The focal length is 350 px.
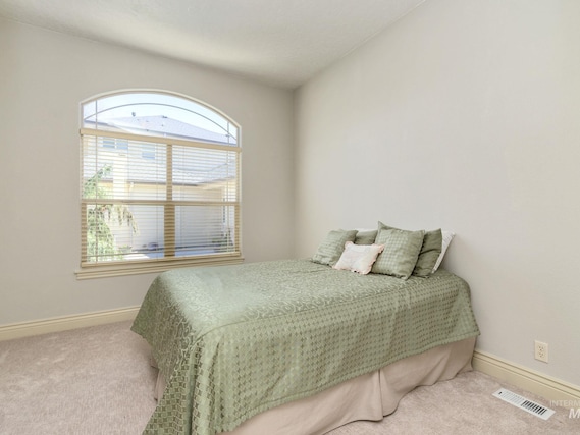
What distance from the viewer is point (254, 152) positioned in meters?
4.29

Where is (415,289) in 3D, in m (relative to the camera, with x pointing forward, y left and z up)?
(2.25, -0.81, -0.47)

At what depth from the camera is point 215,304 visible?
1.87 metres

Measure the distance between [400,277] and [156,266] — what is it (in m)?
2.54

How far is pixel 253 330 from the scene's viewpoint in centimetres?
167

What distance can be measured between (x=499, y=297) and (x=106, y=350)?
9.77ft

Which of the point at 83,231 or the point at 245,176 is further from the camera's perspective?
the point at 245,176

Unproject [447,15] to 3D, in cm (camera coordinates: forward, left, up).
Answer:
(265, -120, 154)

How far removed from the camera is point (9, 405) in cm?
209

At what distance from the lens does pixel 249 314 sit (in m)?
1.73

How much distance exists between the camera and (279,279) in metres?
2.43

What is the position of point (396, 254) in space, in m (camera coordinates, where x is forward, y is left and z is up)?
(2.52, -0.77, -0.27)

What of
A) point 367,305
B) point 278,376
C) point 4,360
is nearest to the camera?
point 278,376

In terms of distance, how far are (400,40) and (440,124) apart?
910mm

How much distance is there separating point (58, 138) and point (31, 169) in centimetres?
37

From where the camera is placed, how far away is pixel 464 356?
2429mm

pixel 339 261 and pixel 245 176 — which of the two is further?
pixel 245 176

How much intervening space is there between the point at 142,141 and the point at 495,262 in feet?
11.1

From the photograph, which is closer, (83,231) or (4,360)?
(4,360)

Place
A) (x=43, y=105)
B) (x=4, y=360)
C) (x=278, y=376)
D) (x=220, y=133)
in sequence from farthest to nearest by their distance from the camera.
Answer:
(x=220, y=133), (x=43, y=105), (x=4, y=360), (x=278, y=376)

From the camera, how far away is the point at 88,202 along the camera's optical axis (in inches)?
134

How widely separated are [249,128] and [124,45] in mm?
1516

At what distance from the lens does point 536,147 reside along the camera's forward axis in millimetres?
2156
